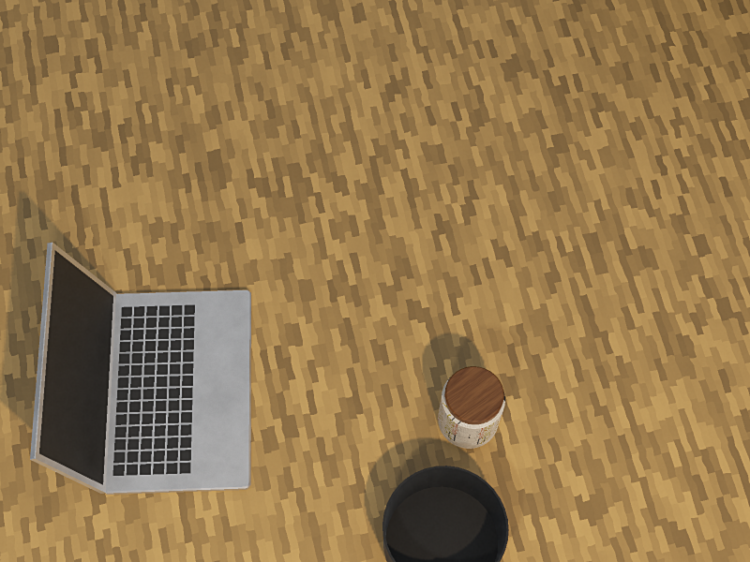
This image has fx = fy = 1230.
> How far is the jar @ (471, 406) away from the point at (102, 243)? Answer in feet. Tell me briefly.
Approximately 2.1 feet.
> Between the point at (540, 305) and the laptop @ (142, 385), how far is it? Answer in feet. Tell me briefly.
I get 2.0 feet.
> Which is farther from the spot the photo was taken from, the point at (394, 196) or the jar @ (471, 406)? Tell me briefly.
I'd go with the point at (394, 196).
